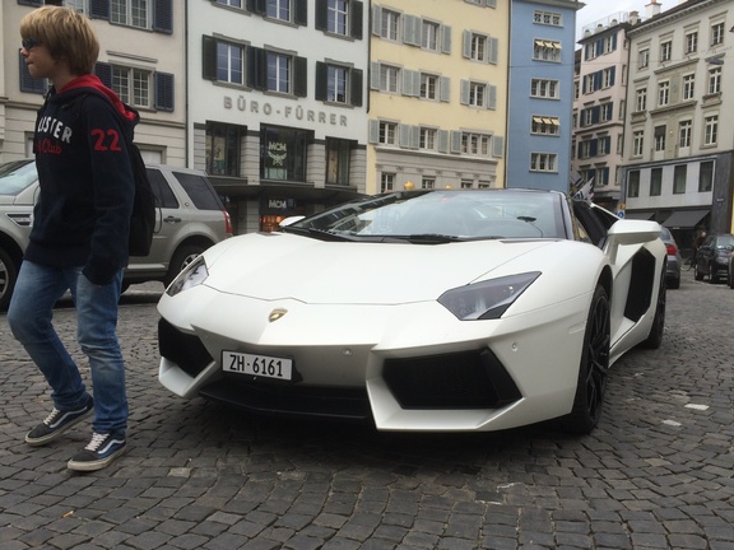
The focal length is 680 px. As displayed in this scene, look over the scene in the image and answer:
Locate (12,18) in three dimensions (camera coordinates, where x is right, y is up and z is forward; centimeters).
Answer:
(-1128, 817, 2185)

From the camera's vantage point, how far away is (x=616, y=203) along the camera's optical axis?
51071mm

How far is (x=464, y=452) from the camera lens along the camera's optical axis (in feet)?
9.65

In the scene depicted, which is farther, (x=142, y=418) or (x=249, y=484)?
(x=142, y=418)

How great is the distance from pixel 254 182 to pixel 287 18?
714cm

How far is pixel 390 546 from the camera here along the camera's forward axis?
2.12 metres

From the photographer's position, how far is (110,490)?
2.53 m

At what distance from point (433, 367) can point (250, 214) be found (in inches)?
1063

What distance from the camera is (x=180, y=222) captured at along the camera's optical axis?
27.3 feet

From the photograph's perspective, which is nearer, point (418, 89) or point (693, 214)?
point (418, 89)

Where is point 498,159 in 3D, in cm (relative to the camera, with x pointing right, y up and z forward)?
(730, 638, 3766)

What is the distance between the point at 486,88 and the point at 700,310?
29.5 m

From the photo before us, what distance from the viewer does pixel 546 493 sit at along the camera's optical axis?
2.56 metres

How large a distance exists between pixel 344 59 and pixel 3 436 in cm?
2943

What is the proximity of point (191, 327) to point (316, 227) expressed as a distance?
4.44 ft

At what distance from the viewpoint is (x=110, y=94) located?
8.86 feet

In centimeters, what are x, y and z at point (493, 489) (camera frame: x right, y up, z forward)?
(48, -81, 257)

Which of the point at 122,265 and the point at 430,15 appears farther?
the point at 430,15

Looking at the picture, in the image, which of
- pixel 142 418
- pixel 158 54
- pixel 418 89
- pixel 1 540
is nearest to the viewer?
pixel 1 540

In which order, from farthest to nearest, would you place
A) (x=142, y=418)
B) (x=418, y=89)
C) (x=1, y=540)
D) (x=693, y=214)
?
(x=693, y=214)
(x=418, y=89)
(x=142, y=418)
(x=1, y=540)

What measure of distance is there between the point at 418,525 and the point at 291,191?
1084 inches

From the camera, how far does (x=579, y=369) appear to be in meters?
2.94

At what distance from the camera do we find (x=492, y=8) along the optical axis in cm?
3694
